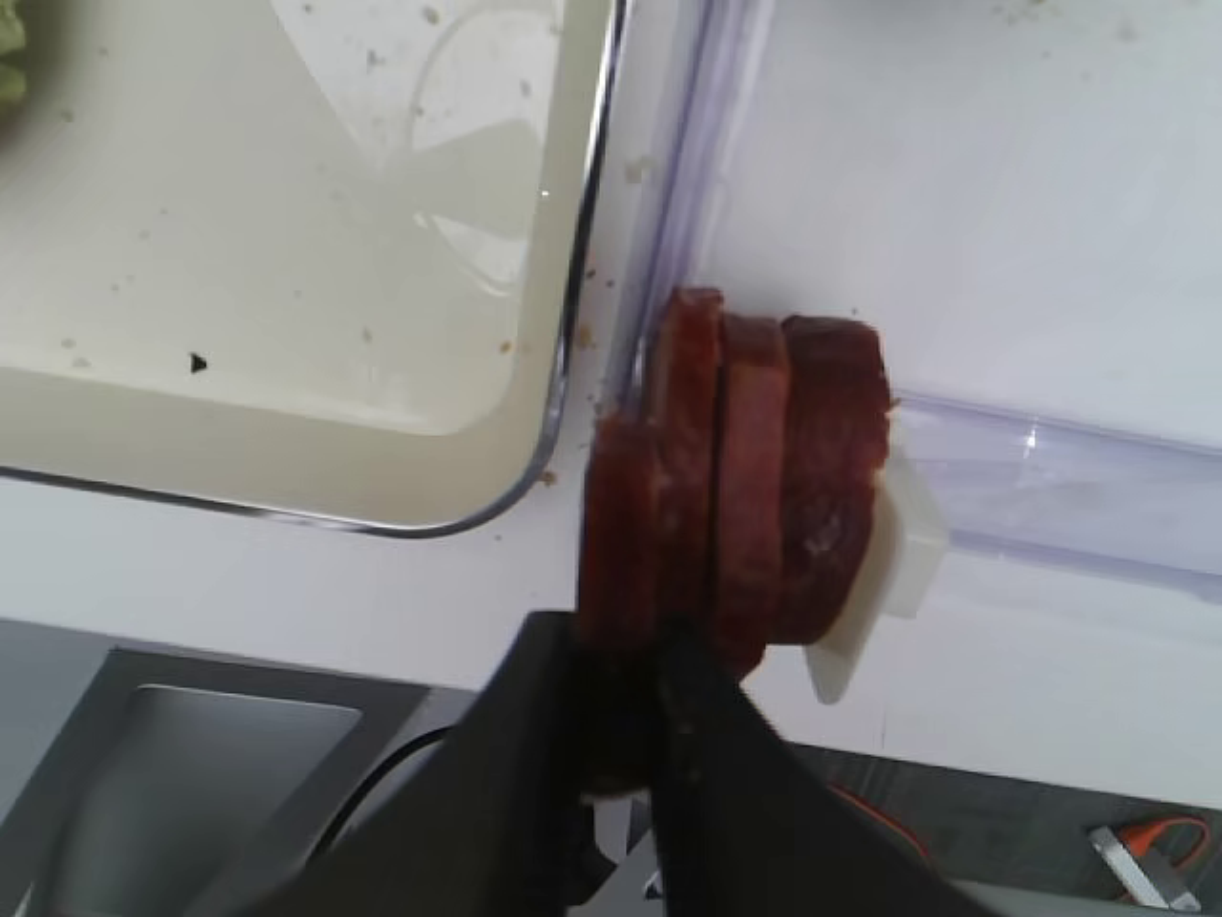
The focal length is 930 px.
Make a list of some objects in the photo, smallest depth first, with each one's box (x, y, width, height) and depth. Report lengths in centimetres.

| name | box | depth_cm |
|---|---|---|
| green object | [0, 0, 27, 115] | 14.8 |
| clear plastic strip | [605, 0, 142, 411] | 18.5 |

